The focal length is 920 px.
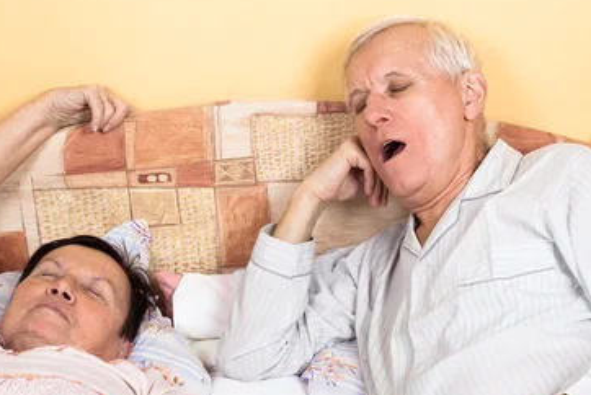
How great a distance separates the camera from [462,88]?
1714 millimetres

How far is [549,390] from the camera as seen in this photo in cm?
142

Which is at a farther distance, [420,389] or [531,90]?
[531,90]

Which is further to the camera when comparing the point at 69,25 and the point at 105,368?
the point at 69,25

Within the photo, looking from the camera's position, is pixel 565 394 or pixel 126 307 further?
pixel 126 307

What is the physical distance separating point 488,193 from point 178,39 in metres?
0.77

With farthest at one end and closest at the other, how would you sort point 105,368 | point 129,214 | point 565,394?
point 129,214 > point 105,368 > point 565,394

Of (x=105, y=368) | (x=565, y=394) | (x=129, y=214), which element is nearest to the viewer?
(x=565, y=394)

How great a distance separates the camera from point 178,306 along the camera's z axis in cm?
185

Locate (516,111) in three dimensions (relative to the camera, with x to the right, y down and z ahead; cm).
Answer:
(49, -19, 204)

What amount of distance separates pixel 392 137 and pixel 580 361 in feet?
1.66

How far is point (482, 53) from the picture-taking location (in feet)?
6.59

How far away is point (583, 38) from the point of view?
78.9 inches

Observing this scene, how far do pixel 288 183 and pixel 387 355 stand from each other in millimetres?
476

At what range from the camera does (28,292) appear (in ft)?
5.47

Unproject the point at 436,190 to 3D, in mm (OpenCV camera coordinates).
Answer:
(258, -13, 1678)

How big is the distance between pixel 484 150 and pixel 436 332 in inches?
16.9

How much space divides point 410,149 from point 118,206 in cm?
66

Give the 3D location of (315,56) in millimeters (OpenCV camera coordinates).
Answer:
(44, -305, 2010)

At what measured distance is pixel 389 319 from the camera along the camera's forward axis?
1691 mm

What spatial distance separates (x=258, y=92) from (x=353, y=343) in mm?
593

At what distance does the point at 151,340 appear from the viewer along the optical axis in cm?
176

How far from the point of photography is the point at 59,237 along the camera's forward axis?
1949 millimetres
